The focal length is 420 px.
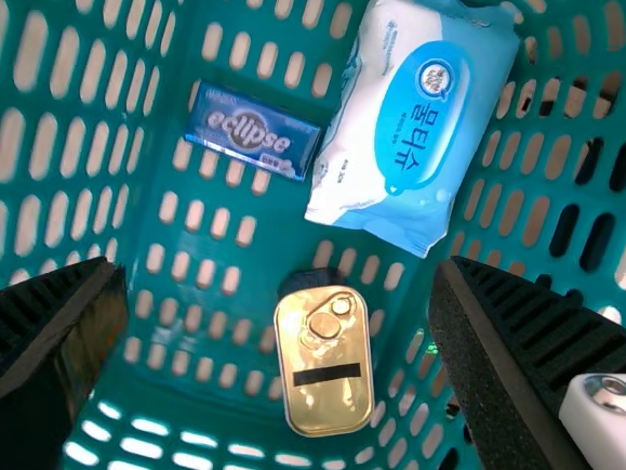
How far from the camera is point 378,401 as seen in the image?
11.99 inches

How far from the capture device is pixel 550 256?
0.187m

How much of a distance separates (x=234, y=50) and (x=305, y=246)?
134 mm

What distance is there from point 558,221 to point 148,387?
283 mm

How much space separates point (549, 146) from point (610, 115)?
0.100 ft

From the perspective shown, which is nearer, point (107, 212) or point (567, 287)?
point (567, 287)

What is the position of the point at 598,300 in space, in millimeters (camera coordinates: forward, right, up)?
(163, 111, -25)

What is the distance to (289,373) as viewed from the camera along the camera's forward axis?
0.853 feet

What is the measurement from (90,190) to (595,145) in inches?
9.29

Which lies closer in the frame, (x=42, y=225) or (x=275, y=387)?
(x=42, y=225)

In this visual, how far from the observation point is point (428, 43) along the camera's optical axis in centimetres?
21.8

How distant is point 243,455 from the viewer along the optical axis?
0.291 meters

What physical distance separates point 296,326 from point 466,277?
0.533ft

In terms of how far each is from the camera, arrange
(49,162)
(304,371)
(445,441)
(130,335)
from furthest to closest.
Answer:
(130,335)
(304,371)
(445,441)
(49,162)

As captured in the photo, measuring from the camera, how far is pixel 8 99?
13.8 centimetres

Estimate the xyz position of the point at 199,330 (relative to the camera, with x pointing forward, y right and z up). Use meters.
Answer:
(0.303, -0.082, -0.069)

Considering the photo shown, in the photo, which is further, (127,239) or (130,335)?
(130,335)

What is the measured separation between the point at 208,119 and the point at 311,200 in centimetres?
7.8

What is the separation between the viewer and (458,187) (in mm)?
264

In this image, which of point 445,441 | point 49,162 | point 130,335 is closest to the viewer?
point 49,162

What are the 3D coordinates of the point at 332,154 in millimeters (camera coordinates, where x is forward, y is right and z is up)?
(237, 11, 45)

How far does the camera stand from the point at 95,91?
7.24 inches

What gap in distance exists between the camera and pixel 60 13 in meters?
0.147
